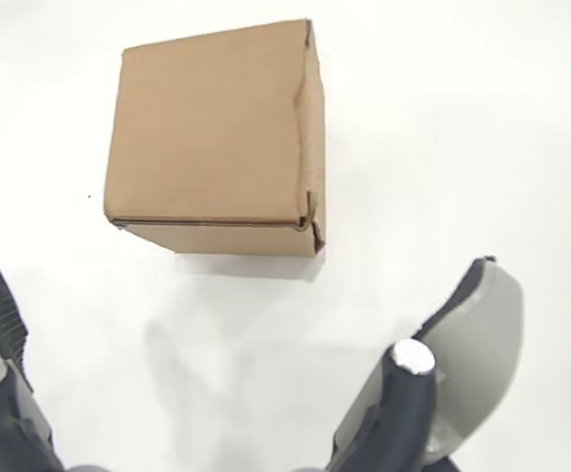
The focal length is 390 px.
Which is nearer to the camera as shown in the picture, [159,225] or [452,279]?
[159,225]

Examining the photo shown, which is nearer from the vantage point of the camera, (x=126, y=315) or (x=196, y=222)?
(x=196, y=222)

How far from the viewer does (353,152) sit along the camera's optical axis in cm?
22.5

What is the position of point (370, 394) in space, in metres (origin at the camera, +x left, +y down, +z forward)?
(-0.017, 0.031, 0.079)

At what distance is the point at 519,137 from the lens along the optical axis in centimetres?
21.6

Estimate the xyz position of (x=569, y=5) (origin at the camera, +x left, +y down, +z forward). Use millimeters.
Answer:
(-157, -127, 227)

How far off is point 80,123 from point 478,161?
0.25 meters

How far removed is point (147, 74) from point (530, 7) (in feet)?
0.71

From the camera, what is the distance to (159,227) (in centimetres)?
15.3

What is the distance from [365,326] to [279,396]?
0.191ft

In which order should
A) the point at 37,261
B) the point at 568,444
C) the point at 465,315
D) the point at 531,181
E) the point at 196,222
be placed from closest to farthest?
the point at 465,315 → the point at 196,222 → the point at 568,444 → the point at 531,181 → the point at 37,261

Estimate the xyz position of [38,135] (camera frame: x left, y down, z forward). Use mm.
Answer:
(183, -76, 255)

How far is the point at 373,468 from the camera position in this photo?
0.216ft

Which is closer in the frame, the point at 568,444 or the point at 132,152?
the point at 132,152

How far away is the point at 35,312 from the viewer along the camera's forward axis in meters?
0.23

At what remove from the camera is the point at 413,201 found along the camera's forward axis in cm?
21.6

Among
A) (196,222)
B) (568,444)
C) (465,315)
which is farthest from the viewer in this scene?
(568,444)

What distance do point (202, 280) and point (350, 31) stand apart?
17.6 centimetres

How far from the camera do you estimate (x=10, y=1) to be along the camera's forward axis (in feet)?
0.94

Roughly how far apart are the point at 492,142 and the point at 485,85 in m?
0.03

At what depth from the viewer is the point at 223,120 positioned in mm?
147

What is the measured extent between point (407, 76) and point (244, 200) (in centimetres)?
14.6

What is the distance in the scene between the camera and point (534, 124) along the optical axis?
0.22m
